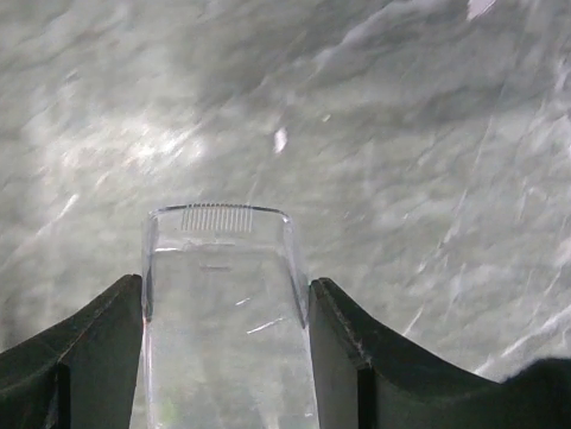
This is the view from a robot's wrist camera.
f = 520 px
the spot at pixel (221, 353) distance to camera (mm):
131
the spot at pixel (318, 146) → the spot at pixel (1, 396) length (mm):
139
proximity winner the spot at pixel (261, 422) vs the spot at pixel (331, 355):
spot at pixel (331, 355)
